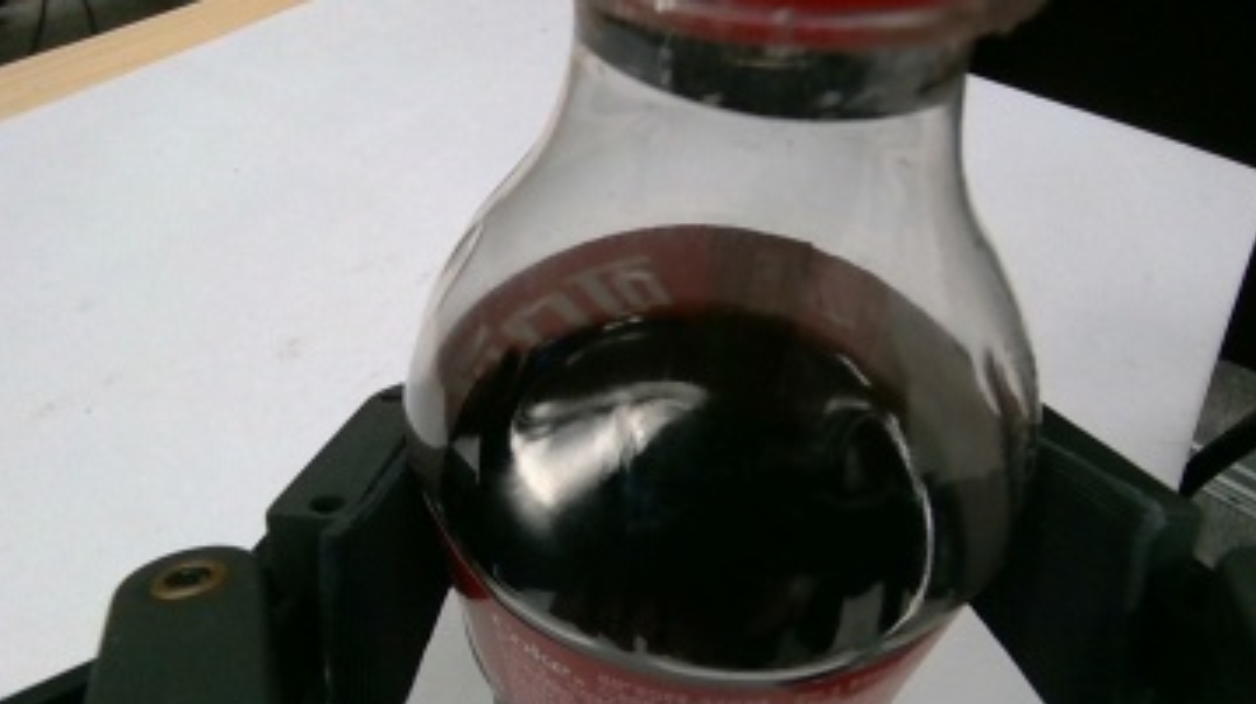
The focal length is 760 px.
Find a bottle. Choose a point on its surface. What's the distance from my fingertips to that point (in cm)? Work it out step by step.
Where the fingertips would meet: pixel (708, 434), depth: about 11.2 cm
Bottle: pixel (725, 383), depth: about 6.3 cm
Ahead = object depth - fingertip depth = 6.3 - 11.2 = -4.9 cm
Right of the fingertips: about -0.3 cm
Down from the fingertips: about -0.5 cm
Total distance = sqrt(ahead^2 + right^2 + down^2) = sqrt((-4.9)^2 + (-0.3)^2 + (-0.5)^2) = 4.9 cm
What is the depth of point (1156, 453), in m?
0.26
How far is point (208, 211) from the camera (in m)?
0.32
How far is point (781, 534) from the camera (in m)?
0.07
